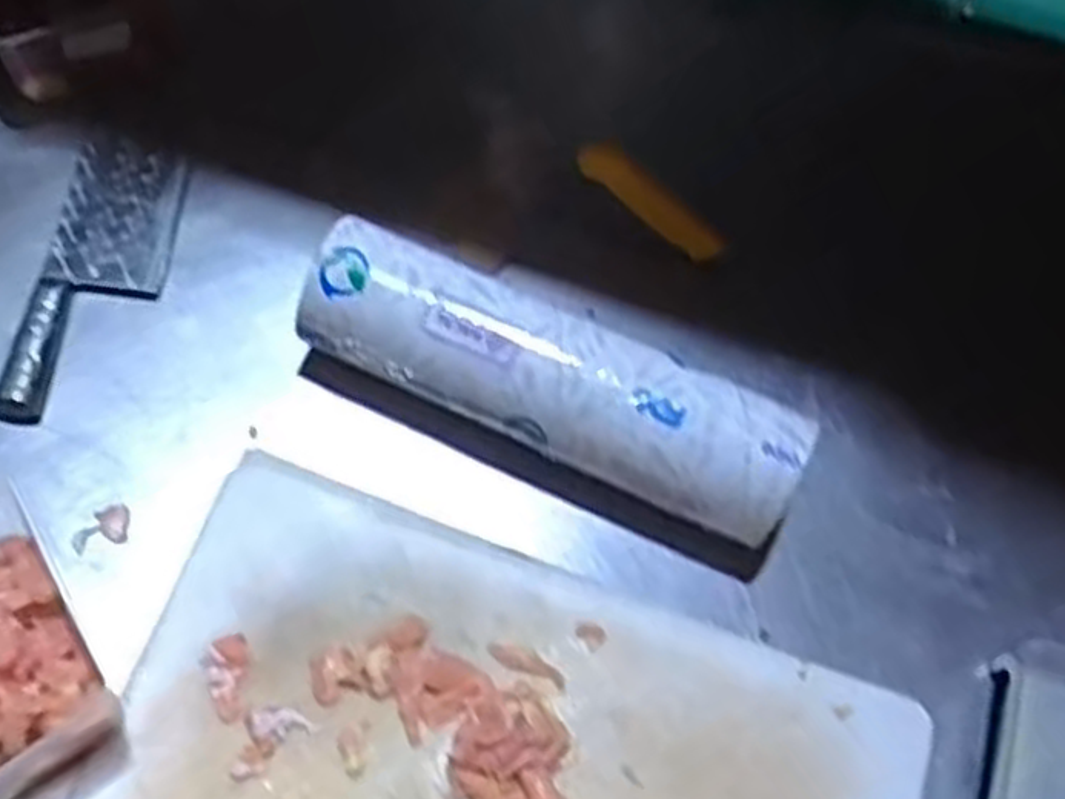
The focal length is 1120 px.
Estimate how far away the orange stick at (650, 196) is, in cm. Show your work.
Opposite edges: (582, 148), (719, 259)
Actual size ≈ 11.8 cm
Size in pixels = √((719 − 582)² + (259 − 148)²) = 176 px
Distance from the camera = focal length × actual size / size in pixels = 1120 × 11.8 / 176 = 75.1 cm
